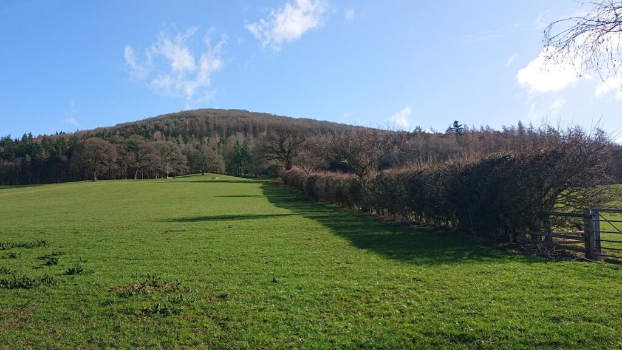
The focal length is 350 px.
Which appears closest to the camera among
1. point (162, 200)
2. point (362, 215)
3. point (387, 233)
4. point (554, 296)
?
point (554, 296)

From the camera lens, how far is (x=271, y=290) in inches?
289

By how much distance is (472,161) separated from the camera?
1430 centimetres

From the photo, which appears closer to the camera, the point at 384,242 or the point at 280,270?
the point at 280,270

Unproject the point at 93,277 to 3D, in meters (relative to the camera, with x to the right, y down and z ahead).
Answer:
(-5.31, 2.50, 8.59)

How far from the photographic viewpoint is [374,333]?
5172 millimetres

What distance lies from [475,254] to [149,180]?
75.8 m

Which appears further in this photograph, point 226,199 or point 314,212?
point 226,199

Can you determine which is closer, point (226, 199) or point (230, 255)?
point (230, 255)

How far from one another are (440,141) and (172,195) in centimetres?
4447

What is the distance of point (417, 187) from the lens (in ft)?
55.8

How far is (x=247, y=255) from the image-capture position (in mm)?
11062

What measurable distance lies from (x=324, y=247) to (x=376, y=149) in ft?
56.7

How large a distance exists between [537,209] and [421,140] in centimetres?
5269

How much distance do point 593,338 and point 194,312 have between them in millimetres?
6059

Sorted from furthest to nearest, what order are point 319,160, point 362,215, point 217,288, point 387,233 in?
point 319,160 → point 362,215 → point 387,233 → point 217,288

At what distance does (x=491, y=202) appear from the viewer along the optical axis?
12602 mm

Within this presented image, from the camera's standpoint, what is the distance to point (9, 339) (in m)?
5.22

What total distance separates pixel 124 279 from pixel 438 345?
23.4ft

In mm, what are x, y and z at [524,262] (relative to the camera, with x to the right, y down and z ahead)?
(5699, 2327, 9383)

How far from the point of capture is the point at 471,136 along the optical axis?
7050 centimetres

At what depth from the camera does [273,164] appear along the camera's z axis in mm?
71125

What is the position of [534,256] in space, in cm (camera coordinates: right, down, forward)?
(635, 232, 997)
